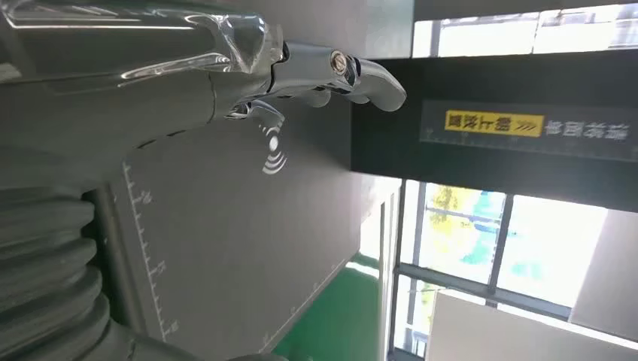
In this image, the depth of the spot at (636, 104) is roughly 29.5 centimeters.
